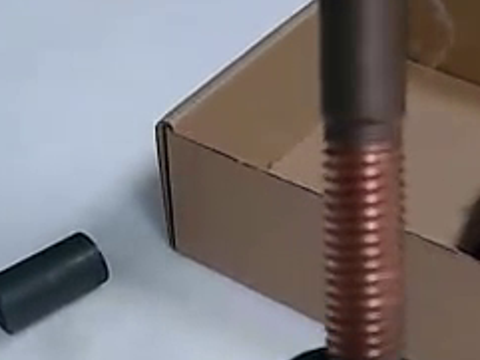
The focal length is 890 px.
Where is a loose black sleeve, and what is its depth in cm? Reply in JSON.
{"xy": [40, 283], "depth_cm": 26.9}
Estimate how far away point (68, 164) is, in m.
0.327
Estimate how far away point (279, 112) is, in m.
0.323
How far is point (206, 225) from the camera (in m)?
0.280
